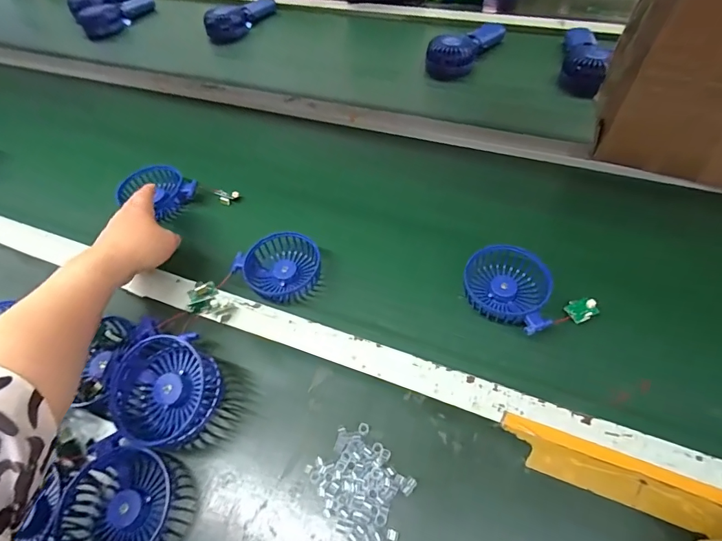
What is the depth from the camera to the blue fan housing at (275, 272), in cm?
50.2
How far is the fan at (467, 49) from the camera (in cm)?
75.6
